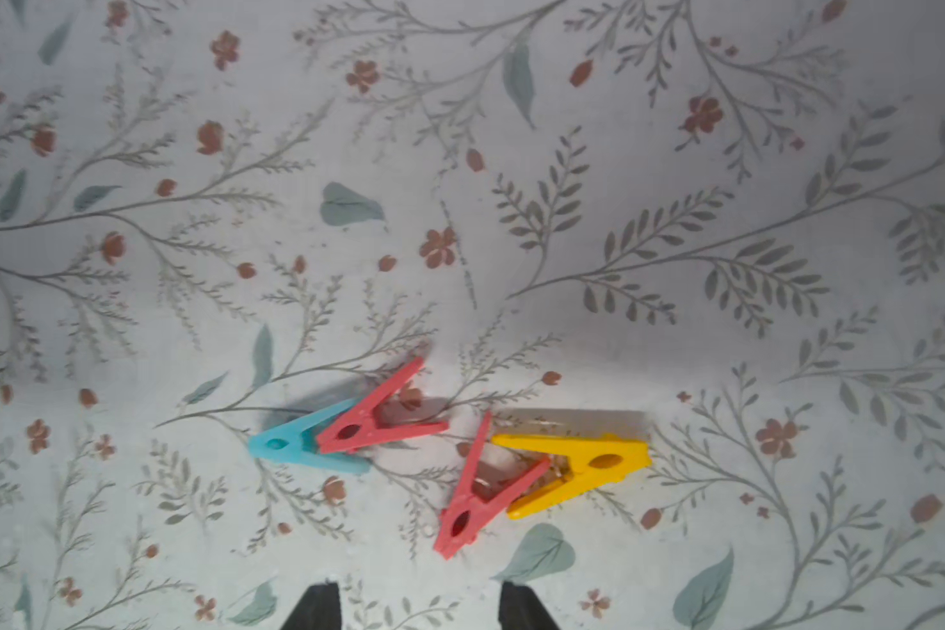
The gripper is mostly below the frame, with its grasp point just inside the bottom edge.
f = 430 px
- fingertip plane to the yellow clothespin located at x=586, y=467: 6.5 centimetres.
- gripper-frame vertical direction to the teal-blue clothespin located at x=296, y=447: Down.
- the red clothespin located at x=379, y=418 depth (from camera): 18.5 centimetres.
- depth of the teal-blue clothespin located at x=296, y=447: 18.6 centimetres.
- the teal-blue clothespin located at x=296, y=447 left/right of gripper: Left.
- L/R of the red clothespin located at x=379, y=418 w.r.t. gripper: Left.
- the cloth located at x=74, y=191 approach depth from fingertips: 18.2 centimetres.
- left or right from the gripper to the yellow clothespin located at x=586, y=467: Right.
